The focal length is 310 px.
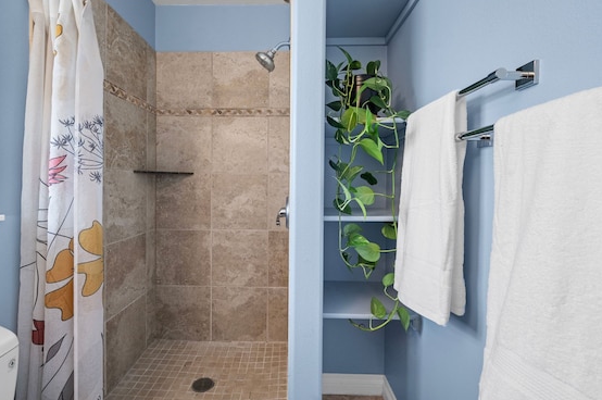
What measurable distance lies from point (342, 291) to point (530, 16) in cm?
118

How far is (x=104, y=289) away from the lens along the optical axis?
1570mm

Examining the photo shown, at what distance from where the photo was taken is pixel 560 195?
48cm

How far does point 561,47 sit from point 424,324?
0.98 m

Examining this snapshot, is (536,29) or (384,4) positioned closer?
(536,29)

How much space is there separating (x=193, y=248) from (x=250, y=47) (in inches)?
55.9

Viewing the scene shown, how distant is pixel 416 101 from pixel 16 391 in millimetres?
1867

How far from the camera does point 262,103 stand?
6.76ft

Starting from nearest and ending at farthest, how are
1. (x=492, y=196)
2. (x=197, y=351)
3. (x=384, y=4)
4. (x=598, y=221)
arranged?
(x=598, y=221), (x=492, y=196), (x=384, y=4), (x=197, y=351)

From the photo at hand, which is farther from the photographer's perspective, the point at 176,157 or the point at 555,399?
the point at 176,157

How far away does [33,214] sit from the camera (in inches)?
43.2

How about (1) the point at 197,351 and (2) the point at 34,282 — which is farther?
(1) the point at 197,351

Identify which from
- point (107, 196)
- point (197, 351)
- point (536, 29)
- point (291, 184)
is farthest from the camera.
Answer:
point (197, 351)

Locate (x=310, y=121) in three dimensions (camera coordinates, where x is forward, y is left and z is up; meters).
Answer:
(1.01, -0.03, 0.26)

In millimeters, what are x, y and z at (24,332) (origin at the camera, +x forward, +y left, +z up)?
(1099, 1015, -482)

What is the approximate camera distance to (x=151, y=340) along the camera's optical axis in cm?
206

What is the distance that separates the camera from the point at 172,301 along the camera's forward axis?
2.11m

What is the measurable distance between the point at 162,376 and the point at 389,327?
1290 millimetres

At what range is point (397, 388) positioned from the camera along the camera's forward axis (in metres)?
1.53

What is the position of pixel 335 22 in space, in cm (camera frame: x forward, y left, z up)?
(143, -16, 83)

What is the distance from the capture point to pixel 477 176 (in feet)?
2.92

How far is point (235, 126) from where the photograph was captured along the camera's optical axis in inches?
81.3

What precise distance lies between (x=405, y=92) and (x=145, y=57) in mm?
1600
